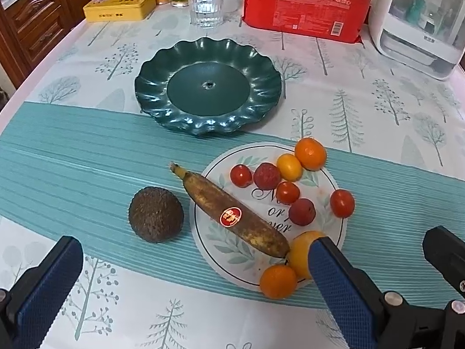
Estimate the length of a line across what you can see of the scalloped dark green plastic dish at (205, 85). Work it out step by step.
Actual size ≈ 24.1 cm
Opposite edges: (134, 90), (281, 81)
Apparent size = √((281 - 134)² + (90 - 81)²) = 147 px
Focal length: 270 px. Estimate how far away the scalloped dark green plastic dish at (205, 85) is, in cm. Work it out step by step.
Distance from the camera = focal length × actual size / apparent size = 270 × 24.1 / 147 = 44.3 cm
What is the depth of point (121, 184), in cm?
35.7
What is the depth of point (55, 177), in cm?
37.0
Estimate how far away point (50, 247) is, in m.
0.310
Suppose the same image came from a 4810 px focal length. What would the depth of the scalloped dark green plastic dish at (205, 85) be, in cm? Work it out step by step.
Distance from the camera = focal length × actual size / apparent size = 4810 × 24.1 / 147 = 788.6 cm
